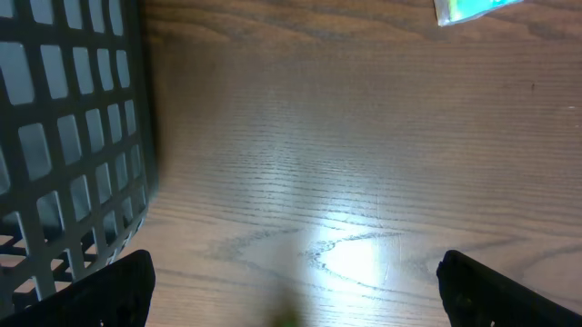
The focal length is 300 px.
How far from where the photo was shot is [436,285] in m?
0.311

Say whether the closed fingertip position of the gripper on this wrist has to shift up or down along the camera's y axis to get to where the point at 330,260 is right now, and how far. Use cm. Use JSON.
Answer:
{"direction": "down", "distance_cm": 6.8}

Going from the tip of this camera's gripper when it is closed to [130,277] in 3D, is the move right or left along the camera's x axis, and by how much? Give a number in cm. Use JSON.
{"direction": "left", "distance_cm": 4.6}

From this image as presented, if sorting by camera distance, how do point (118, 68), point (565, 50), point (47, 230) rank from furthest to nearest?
point (565, 50) → point (118, 68) → point (47, 230)

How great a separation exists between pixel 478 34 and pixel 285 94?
0.164 m

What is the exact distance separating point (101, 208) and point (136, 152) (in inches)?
2.36

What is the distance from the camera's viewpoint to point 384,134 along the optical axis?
26.6 cm

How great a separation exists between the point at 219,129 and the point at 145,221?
136 millimetres

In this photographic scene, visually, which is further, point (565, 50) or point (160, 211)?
point (160, 211)

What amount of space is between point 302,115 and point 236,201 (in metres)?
0.110

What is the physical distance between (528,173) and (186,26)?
0.330m

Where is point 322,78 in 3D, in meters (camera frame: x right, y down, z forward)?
(0.025, -0.074, 0.255)

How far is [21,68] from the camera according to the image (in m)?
0.131

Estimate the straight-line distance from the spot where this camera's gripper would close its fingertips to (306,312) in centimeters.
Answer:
27.8

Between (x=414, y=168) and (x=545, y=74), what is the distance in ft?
0.415

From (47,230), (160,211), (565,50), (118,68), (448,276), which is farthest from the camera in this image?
(160,211)

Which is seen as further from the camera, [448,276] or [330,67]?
[330,67]

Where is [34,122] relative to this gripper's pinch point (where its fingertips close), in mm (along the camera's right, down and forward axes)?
(-120, -53, 41)

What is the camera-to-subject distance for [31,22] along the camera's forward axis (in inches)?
5.24

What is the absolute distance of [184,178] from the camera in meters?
0.298

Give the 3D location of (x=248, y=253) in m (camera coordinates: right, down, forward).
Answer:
(-0.049, 0.097, 0.319)

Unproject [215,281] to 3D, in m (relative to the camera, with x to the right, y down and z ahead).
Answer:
(-0.089, 0.133, 0.335)

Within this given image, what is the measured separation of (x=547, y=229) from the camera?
28.0cm

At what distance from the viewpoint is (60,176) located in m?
0.155

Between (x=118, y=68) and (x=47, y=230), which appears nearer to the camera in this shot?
(x=47, y=230)

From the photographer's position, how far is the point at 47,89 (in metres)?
0.144

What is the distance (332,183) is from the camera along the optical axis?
0.934ft
